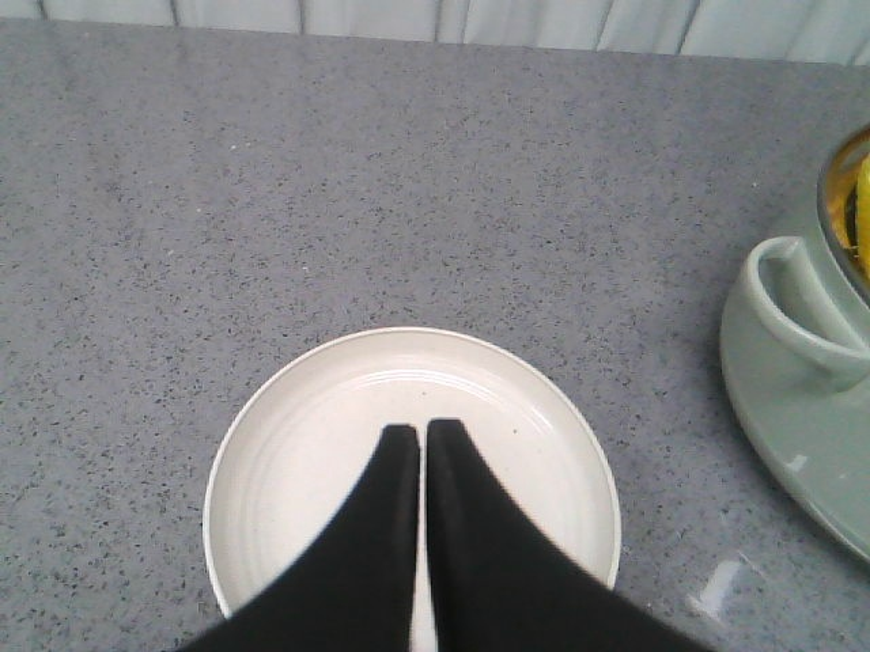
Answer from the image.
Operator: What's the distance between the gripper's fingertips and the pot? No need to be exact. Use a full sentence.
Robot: The separation between the fingertips and the pot measures 257 millimeters.
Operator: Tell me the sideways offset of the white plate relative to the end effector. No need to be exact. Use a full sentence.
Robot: The left/right gap between the gripper fingers and the white plate measures 63 millimeters to the left.
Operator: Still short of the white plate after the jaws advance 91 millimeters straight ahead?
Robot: Yes.
